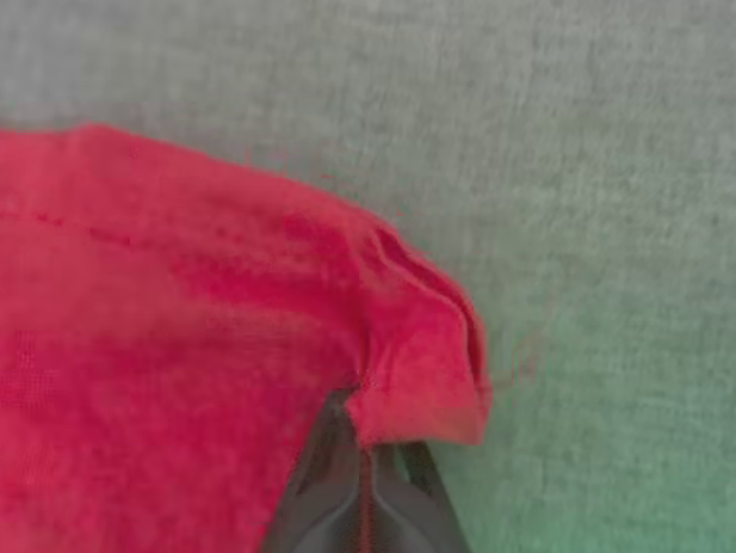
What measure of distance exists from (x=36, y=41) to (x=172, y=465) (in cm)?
8.8

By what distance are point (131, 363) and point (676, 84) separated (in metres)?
0.117

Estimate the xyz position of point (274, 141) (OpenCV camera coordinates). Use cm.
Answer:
(-1.8, -2.6, 11.5)

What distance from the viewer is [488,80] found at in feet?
0.384

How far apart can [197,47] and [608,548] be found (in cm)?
12.3

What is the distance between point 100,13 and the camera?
0.386ft

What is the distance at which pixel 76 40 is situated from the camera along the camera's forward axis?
0.117m

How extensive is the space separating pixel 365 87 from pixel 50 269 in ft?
0.225

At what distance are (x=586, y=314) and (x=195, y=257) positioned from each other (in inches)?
2.85

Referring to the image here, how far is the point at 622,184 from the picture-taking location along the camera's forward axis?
0.113 m

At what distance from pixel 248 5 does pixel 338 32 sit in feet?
0.062

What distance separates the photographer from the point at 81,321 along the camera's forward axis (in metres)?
0.106

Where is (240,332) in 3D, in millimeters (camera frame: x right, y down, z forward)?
(-22, 10, 100)

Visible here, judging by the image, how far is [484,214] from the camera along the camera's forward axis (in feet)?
0.370

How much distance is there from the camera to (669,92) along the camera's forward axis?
116mm

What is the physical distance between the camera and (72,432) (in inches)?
4.12

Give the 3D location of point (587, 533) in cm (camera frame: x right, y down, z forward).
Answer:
(4.0, 4.6, 10.4)

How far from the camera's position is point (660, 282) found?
0.362 feet
